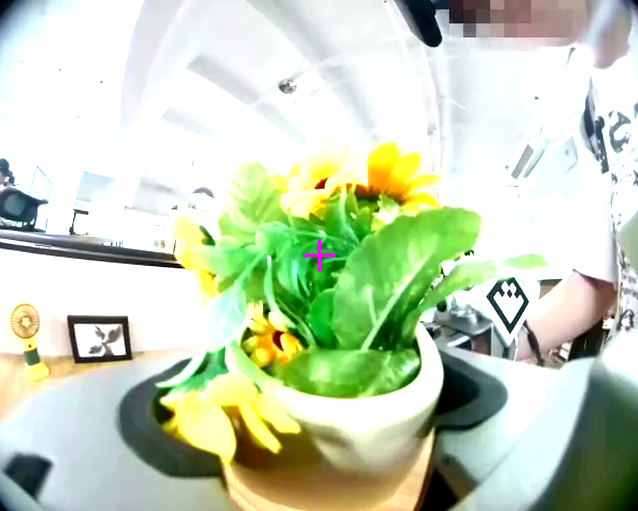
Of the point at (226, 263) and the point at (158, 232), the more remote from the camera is the point at (158, 232).
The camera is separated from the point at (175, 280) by 0.40 m.
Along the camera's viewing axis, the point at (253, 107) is 2.47 m out.
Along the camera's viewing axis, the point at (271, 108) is 2.52 m out.
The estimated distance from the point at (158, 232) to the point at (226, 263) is 6.48 m.
